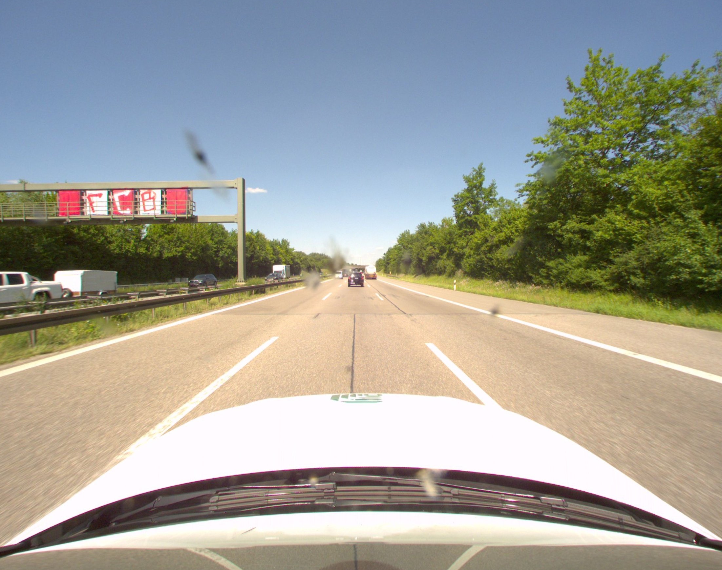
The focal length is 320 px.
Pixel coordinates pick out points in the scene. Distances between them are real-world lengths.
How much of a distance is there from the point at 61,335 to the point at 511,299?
64.2ft

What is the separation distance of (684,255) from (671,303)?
2082mm

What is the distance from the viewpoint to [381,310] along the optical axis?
1251 cm

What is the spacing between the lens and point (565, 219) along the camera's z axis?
71.7 ft

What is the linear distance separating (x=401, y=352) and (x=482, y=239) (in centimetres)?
3238

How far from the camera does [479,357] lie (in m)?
5.62

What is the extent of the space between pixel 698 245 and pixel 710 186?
3.16m

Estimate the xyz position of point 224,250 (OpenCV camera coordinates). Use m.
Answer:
(-28.56, -7.22, 65.56)

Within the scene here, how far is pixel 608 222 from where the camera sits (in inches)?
759

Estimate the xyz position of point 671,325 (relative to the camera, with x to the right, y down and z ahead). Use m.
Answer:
(8.72, 1.10, 9.27)

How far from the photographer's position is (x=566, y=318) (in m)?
10.5

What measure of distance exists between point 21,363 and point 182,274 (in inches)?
2185

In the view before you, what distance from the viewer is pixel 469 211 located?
4640 cm

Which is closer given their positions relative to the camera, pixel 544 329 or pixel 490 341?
pixel 490 341

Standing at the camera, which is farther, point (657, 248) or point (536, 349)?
point (657, 248)

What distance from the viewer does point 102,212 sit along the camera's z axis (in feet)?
71.8

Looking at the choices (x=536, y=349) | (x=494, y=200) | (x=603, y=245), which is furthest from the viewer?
(x=494, y=200)

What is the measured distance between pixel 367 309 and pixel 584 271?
568 inches

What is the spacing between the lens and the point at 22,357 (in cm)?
571

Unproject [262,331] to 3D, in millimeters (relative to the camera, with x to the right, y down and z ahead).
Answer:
(-2595, 1197, 8326)

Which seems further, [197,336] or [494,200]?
[494,200]

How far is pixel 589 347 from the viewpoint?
257 inches

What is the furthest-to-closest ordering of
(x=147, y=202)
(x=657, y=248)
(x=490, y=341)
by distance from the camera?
(x=147, y=202)
(x=657, y=248)
(x=490, y=341)
